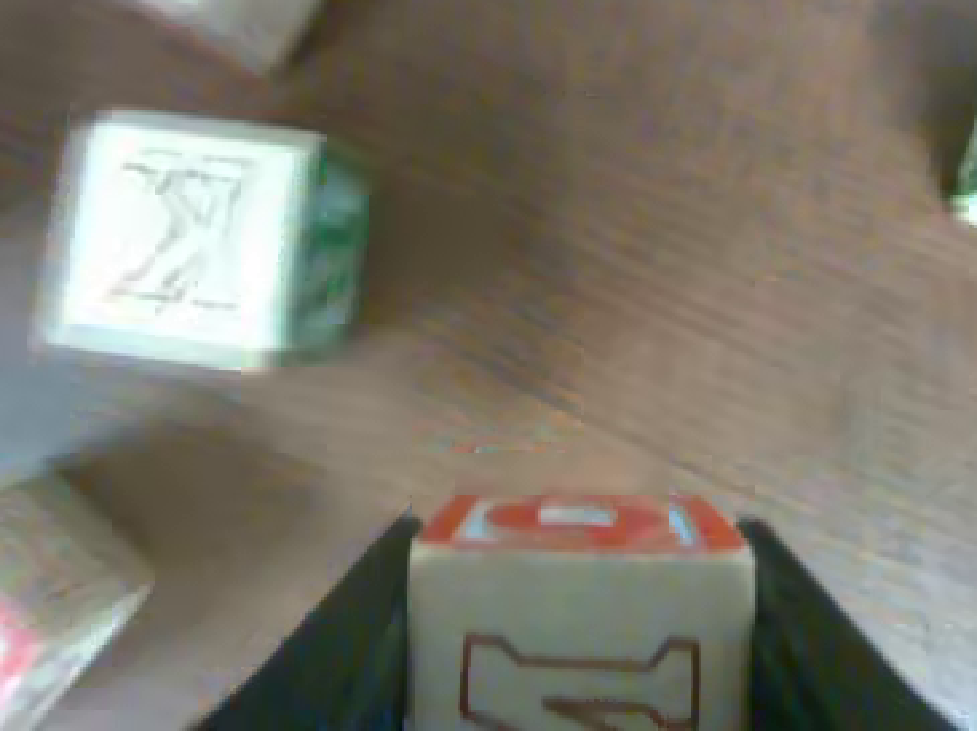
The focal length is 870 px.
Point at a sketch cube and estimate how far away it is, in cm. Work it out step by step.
Location: (212, 220)
Endpoints: (190, 362), (221, 120)
Size in pixels = sqrt((221 - 190)^2 + (362 - 120)^2) = 244 px
Real size: about 3.3 cm
Distance = focal length * real size / size in pixels = 870 * 3.3 / 244 = 11.8 cm
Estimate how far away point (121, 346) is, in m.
0.12
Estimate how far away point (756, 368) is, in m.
0.14
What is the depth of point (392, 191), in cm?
14.7
